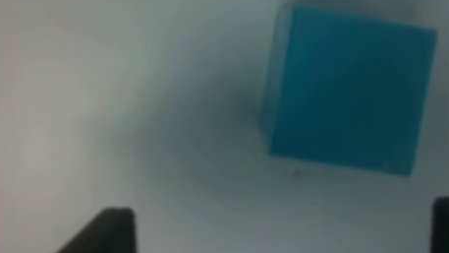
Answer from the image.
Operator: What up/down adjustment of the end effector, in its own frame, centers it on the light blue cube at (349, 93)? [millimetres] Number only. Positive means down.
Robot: -10
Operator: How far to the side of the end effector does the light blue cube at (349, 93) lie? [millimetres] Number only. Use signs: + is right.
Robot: 23
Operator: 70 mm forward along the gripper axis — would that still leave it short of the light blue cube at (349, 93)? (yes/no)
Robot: No.
